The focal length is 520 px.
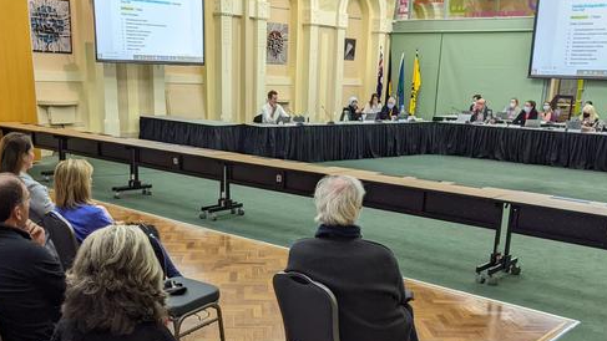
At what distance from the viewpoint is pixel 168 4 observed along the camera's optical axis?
960cm

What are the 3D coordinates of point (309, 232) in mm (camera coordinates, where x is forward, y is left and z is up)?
(5128, -62, -610)

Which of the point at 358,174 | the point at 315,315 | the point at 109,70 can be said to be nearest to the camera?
the point at 315,315

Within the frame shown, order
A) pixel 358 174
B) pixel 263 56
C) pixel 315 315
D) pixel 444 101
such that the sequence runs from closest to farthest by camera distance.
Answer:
pixel 315 315 < pixel 358 174 < pixel 263 56 < pixel 444 101

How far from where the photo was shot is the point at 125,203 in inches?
235

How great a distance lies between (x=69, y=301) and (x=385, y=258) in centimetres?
105

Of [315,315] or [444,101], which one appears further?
[444,101]

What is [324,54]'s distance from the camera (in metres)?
12.8

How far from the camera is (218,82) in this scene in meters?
11.1

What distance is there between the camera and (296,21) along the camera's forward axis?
40.5ft

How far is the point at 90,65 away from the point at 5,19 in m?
1.87

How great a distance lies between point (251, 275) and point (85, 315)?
2748mm

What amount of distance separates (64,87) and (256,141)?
3639 mm

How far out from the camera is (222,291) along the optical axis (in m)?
3.61

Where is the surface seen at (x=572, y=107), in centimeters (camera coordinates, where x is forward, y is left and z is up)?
(1176, -615, 144)

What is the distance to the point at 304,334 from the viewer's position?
1.95 metres

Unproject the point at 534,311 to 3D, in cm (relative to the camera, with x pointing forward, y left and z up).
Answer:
(342, -153, -94)

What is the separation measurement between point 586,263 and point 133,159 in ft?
16.0

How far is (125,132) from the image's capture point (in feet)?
32.4

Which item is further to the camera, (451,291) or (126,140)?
(126,140)

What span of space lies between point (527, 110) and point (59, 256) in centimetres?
995

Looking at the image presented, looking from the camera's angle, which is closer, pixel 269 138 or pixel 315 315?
pixel 315 315

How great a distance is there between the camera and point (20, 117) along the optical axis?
790cm
